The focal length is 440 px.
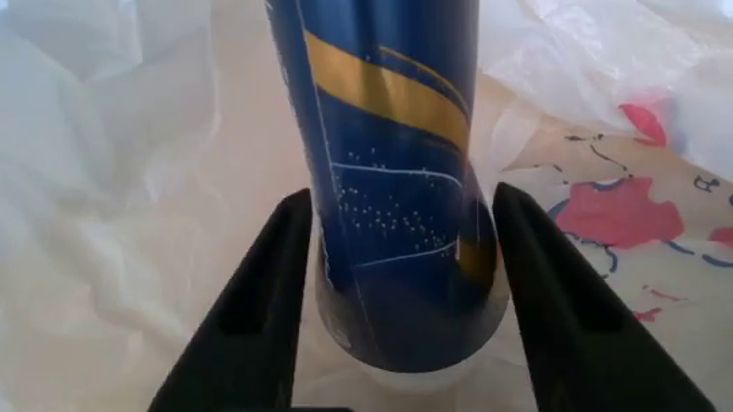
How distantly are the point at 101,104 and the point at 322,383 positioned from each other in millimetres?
105

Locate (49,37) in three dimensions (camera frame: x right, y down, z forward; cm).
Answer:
(-6.0, -3.2, 8.4)

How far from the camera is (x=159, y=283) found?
13.1 cm

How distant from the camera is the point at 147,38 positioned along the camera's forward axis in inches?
3.97

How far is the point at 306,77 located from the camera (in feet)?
0.240

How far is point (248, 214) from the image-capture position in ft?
0.520

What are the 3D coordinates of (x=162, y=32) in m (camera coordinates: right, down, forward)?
(-0.048, -0.040, 0.103)

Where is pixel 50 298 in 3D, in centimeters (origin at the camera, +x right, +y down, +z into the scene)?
(-7.3, 2.1, 10.1)

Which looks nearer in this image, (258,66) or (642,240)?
(258,66)

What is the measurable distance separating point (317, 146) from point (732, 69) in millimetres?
166

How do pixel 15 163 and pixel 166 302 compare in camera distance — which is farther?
pixel 166 302

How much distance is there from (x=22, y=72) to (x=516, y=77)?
0.540 feet

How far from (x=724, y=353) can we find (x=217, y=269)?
0.544 ft

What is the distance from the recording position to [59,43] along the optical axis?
8.6cm

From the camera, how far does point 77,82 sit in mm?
92

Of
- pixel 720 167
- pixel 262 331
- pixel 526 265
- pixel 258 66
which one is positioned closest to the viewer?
pixel 262 331

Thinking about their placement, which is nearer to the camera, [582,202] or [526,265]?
[526,265]

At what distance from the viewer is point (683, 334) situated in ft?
0.462

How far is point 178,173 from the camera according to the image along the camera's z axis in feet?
0.417

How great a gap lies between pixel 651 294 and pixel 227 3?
0.540ft

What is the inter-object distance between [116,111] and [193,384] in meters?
0.068

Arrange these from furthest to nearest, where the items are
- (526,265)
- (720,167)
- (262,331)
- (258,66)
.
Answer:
1. (720,167)
2. (258,66)
3. (526,265)
4. (262,331)

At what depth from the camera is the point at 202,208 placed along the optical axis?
0.140m
